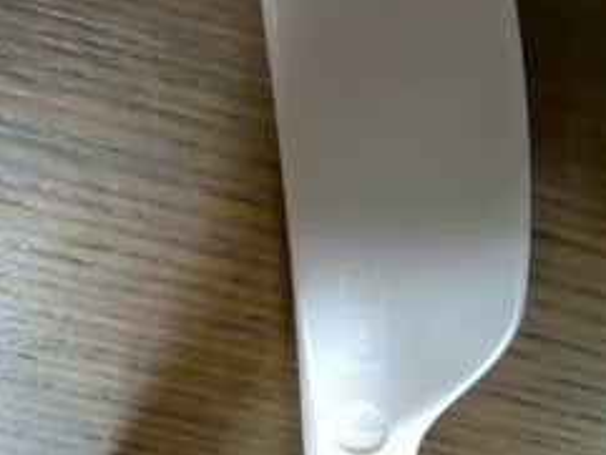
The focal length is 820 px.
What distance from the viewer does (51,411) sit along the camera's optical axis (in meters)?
0.100

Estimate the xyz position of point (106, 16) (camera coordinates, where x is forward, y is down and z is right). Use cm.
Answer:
(7.7, -1.8, -1.7)

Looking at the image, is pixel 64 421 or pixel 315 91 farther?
pixel 64 421

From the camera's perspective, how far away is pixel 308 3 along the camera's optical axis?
7.1 centimetres

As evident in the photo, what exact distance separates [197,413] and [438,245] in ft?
0.118

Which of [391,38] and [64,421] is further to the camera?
[64,421]

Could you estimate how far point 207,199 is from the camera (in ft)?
0.273

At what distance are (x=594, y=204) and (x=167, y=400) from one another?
0.052m

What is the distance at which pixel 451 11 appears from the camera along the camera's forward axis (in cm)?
6.8

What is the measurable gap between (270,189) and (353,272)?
0.037 feet

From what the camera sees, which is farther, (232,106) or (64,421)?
(64,421)

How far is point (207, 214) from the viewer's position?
84 millimetres

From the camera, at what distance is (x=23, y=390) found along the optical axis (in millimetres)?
99

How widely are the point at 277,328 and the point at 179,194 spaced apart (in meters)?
0.017

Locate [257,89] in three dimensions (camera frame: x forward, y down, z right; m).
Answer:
(0.077, -0.013, -0.004)

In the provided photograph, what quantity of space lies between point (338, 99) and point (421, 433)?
0.124ft

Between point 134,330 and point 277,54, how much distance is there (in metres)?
0.036

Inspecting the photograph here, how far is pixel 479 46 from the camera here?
0.226ft

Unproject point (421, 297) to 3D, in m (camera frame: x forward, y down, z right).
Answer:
(0.080, 0.007, 0.012)

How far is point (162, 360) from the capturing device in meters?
0.093

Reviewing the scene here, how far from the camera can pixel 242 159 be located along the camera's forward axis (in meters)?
0.080
